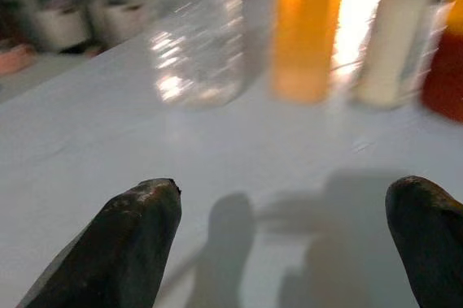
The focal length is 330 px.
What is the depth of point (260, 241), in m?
0.151
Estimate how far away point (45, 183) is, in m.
0.179
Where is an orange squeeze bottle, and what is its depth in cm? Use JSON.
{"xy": [305, 42], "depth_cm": 22.3}
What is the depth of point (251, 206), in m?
0.169
